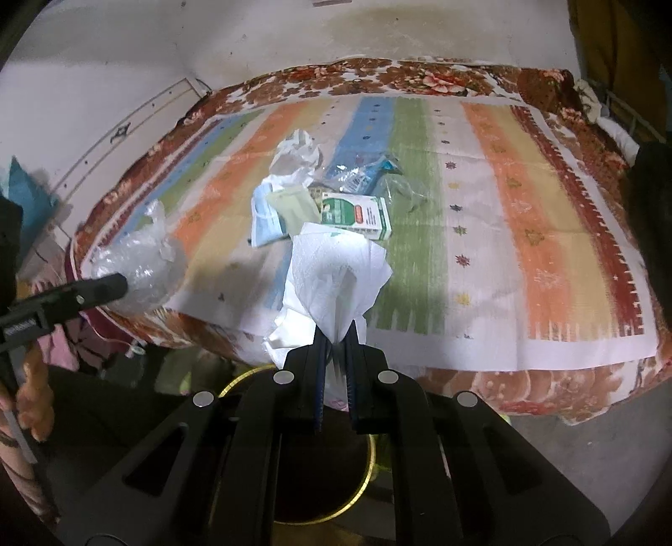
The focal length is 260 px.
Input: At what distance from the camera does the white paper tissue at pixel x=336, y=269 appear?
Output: 0.110 m.
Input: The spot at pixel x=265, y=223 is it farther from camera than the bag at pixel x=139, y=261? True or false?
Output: True.
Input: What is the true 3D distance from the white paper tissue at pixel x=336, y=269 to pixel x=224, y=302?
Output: 0.296 m.
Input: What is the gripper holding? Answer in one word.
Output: Tissue
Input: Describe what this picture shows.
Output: A black gripper holds a crumpled white tissue above a dark round container with a yellow rim, in front of a colourful striped cloth with a small box, plastic packaging and other loose items on it.
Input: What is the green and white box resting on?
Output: The green and white box is on the striped cloth.
